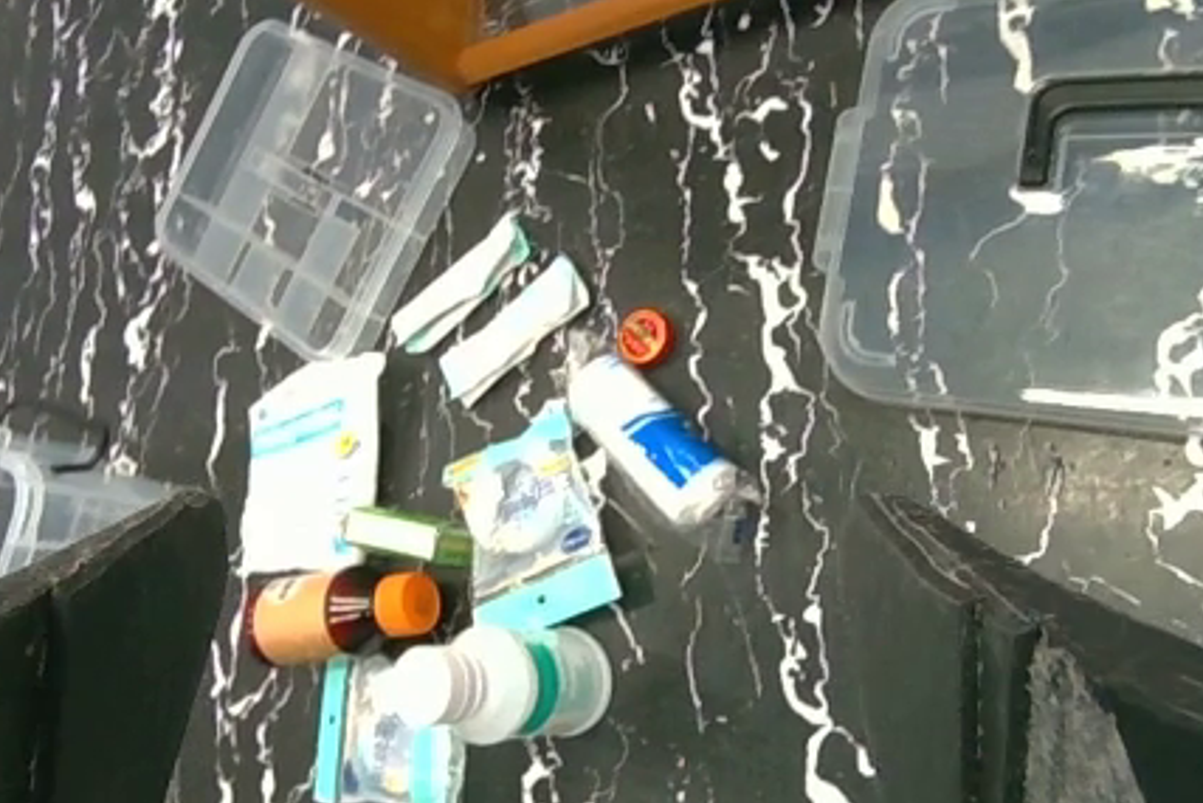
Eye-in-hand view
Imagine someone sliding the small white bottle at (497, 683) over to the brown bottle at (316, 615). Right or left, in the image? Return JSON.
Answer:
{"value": "left"}
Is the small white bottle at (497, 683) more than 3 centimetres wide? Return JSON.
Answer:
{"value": true}
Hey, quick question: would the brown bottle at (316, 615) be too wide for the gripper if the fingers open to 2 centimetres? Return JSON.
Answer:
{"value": true}
